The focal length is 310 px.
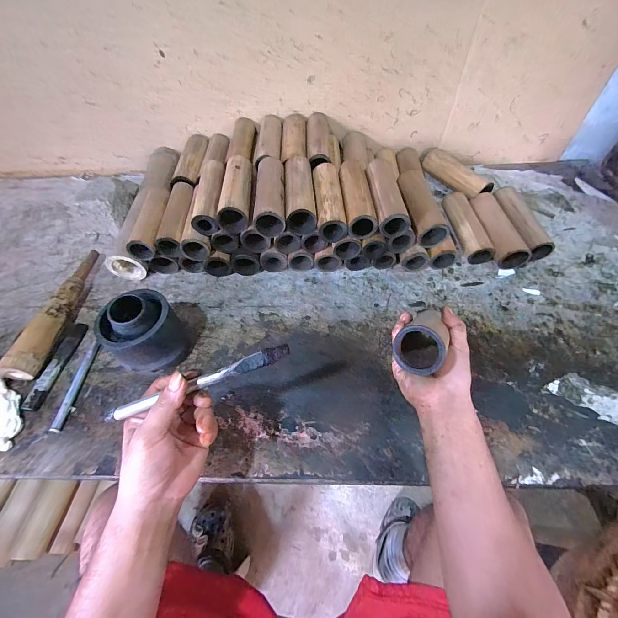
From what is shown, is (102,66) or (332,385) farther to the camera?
(102,66)

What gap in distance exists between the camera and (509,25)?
0.589 metres

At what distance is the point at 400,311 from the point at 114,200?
0.632 m

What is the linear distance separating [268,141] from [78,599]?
73.3cm

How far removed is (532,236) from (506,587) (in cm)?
57.1

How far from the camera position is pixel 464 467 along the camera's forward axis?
31.1cm

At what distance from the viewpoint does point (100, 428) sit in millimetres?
451

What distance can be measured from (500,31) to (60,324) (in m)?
0.995

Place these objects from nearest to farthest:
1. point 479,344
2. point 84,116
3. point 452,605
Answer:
point 452,605 < point 479,344 < point 84,116

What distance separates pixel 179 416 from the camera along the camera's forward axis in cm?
32.9

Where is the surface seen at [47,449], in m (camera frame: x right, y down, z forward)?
(-0.376, 0.202, 0.438)

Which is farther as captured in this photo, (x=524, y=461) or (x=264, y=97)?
(x=264, y=97)

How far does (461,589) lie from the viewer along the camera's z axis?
0.287m

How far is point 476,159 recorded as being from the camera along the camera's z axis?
0.793m

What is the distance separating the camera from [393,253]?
1.958ft

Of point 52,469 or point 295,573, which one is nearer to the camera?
point 52,469

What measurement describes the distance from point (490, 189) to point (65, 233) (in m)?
0.988

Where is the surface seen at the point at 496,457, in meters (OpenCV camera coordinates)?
(0.260, 0.206, 0.423)

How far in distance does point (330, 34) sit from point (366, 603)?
0.963 metres

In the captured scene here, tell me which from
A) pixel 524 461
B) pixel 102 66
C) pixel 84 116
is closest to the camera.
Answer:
pixel 524 461

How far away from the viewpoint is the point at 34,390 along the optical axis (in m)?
0.474

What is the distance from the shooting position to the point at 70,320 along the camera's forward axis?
1.826 ft

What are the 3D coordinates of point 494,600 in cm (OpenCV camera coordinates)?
(16.4, 25.7, 26.9)
